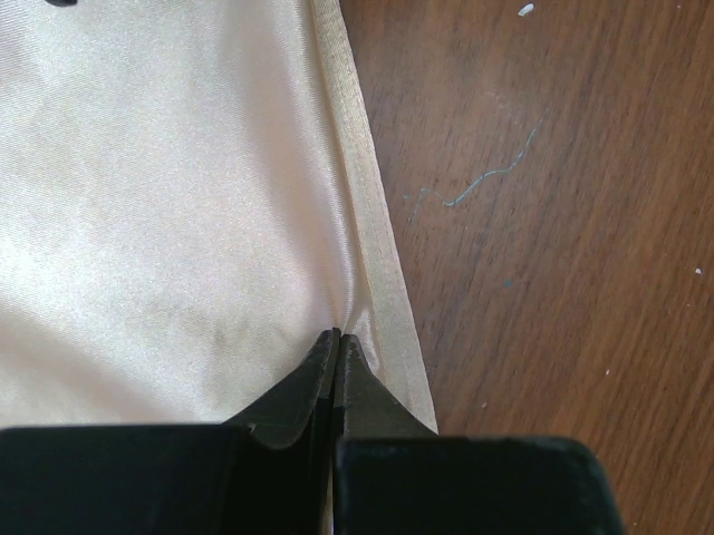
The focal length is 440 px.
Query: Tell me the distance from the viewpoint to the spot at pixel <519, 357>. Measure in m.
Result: The spot at pixel <519, 357> has a depth from the camera of 0.161 metres.
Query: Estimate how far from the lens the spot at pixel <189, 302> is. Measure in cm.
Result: The camera is separated from the spot at pixel <189, 302> by 15.0 centimetres.
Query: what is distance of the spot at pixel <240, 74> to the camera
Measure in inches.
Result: The range from the camera to the spot at pixel <240, 74> is 5.4 inches.
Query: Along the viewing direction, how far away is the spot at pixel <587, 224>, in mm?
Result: The estimated depth of the spot at pixel <587, 224> from the camera is 154 millimetres.
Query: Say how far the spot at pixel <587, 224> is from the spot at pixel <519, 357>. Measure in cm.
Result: The straight-line distance between the spot at pixel <587, 224> and the spot at pixel <519, 357> is 5.4 centimetres.
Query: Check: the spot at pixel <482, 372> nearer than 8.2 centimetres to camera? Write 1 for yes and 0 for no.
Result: 0
